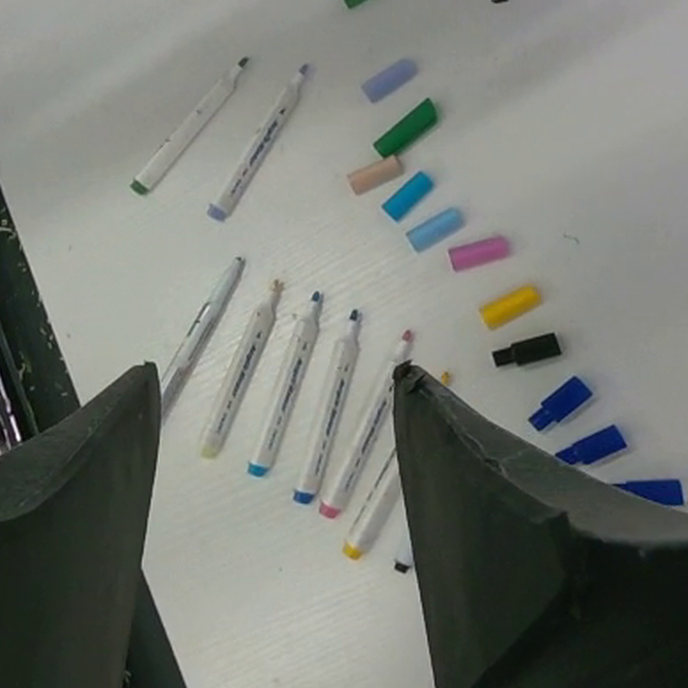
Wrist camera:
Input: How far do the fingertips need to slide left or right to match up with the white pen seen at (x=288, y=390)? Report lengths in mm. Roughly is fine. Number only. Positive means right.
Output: 4
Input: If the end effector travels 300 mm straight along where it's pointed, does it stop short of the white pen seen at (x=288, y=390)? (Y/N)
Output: N
